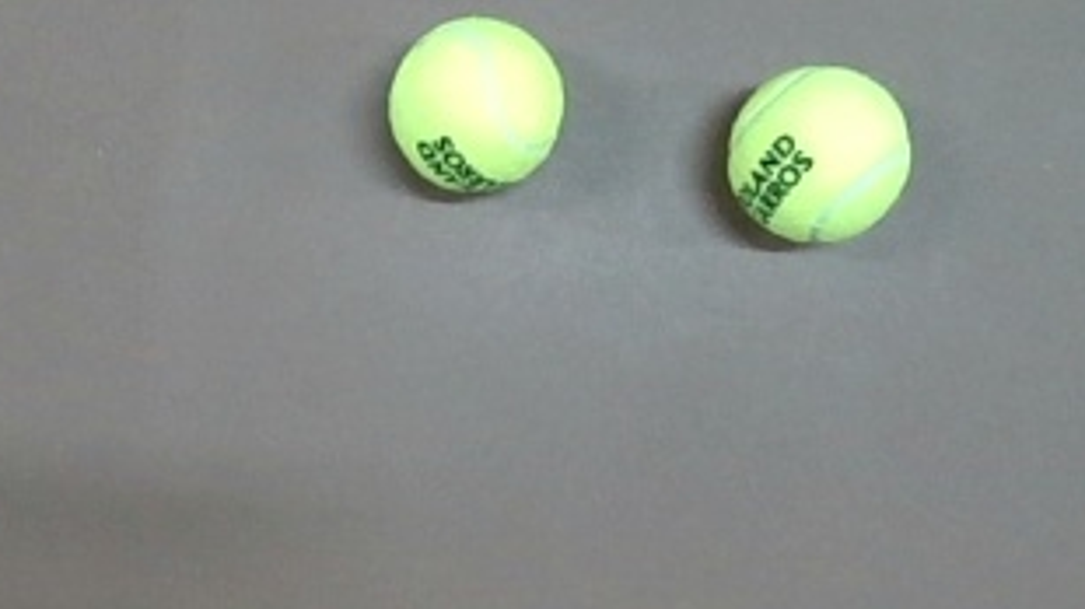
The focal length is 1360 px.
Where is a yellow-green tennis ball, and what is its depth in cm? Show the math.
Pixel: (474, 103)
Edge pixels: (390, 105), (561, 105)
Size in pixels = 561 − 390 = 171 px
Real size ≈ 6.6 cm
Depth = focal length × real size / size in pixels = 1360 × 6.6 / 171 = 52.5 cm
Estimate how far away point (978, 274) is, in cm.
56.9
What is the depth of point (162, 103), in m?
0.571
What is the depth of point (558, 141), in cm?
56.9
